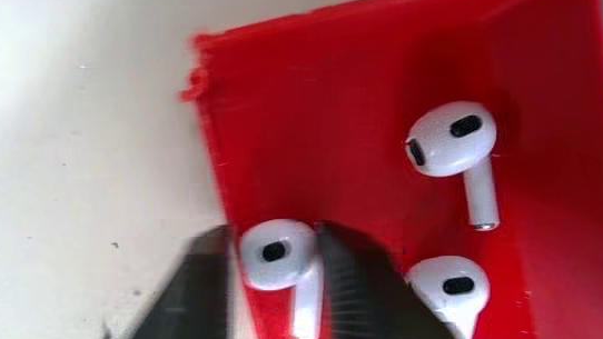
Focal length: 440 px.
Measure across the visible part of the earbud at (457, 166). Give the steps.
Real span ~ 1.8 cm
Endpoints: (416, 168), (489, 165)
Span in the image = sqrt((489 - 416)**2 + (168 - 165)**2) = 73 px
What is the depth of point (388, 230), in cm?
10.9
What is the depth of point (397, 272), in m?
0.074
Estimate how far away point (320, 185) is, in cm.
10.5
